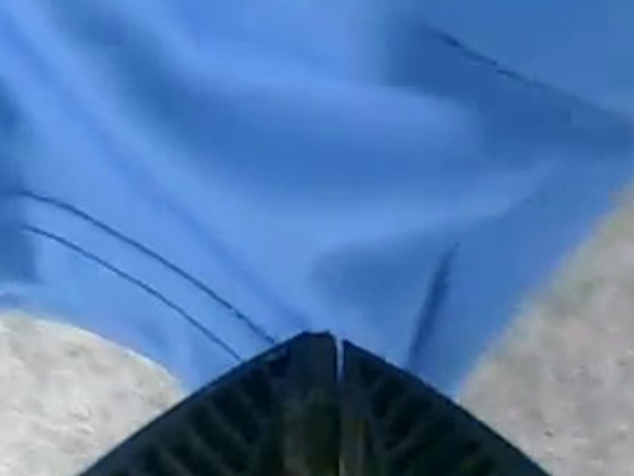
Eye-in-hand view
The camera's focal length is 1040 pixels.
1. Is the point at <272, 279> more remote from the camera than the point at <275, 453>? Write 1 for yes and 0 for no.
1
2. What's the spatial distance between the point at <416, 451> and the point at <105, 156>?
7.0 centimetres
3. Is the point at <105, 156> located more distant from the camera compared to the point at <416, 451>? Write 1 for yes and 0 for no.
1
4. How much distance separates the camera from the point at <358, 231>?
15.0 centimetres
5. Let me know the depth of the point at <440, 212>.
14.7 centimetres
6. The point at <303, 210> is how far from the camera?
15.0 centimetres
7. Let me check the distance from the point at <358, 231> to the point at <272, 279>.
1.8 centimetres
